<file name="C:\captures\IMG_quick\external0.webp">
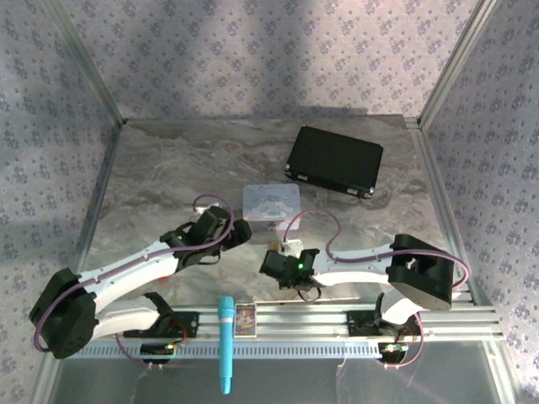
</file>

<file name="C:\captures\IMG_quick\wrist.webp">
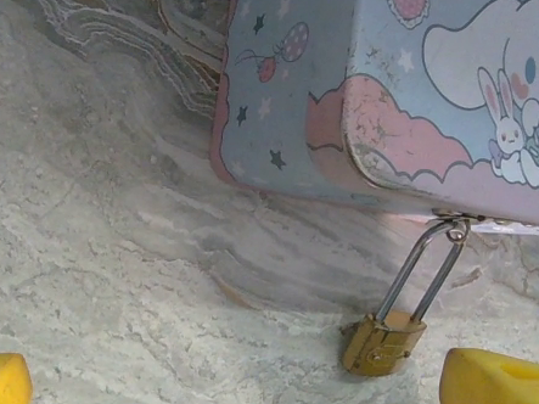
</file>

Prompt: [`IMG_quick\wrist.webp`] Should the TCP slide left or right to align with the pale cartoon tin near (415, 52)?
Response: right

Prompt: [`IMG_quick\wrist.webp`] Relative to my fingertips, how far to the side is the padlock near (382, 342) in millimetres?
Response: 60 to the right

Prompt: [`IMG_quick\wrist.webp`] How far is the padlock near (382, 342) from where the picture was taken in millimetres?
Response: 190

